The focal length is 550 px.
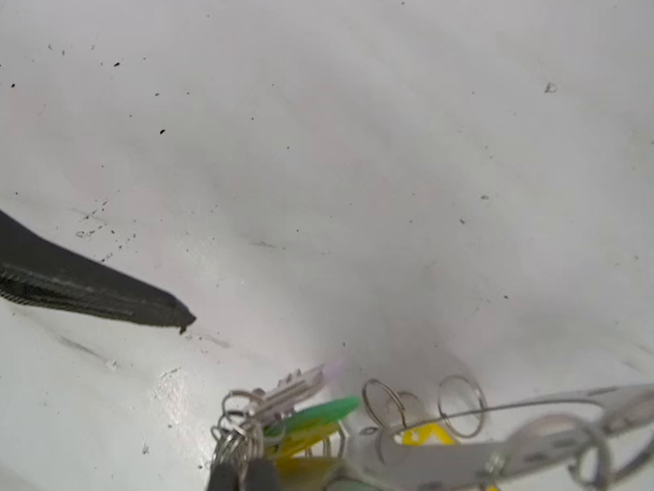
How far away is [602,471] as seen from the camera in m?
0.240

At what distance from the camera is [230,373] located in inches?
11.21

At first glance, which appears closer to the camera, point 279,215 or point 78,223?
point 279,215

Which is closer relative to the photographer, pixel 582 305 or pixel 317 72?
pixel 582 305

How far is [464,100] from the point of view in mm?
267

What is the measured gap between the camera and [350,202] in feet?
0.907

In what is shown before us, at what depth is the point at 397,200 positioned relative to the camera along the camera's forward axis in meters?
0.271

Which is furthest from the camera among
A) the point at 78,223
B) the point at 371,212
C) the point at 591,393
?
the point at 78,223

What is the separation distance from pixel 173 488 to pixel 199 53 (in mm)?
221

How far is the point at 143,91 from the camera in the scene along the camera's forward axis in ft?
1.028

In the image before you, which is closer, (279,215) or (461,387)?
(461,387)

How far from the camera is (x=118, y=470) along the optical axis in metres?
0.296

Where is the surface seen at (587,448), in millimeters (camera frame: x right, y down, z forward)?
(96, 71, 240)

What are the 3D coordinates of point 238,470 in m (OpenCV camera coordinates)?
(-0.015, 0.033, 0.092)

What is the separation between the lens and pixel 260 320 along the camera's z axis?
0.928ft

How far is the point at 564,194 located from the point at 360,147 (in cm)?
9.0

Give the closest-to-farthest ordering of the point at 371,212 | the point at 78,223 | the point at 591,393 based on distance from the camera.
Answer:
the point at 591,393, the point at 371,212, the point at 78,223

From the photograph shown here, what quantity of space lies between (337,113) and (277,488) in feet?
0.710

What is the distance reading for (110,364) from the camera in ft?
0.995

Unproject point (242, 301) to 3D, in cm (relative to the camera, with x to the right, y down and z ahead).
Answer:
(-4.6, 2.6, 28.6)

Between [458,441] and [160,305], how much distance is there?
0.572ft

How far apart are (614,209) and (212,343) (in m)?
0.191

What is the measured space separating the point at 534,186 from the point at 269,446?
0.154m
